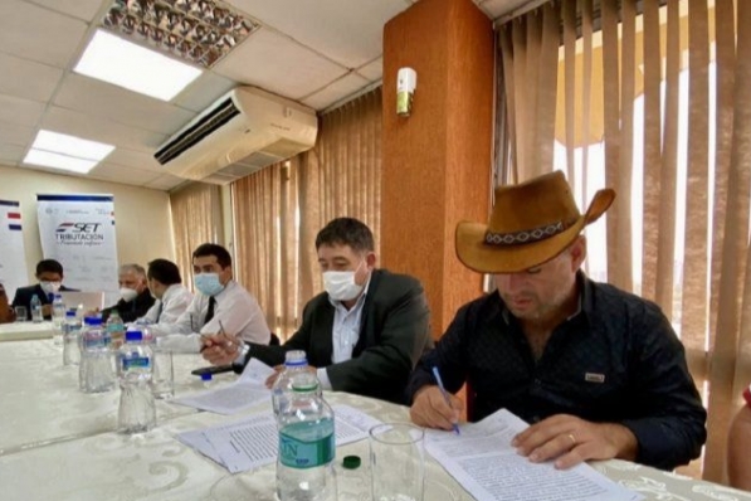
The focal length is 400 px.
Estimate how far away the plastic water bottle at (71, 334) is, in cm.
172.7
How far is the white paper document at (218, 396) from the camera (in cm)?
115.0
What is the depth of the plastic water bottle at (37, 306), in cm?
309.6
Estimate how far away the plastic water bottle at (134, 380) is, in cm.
95.8
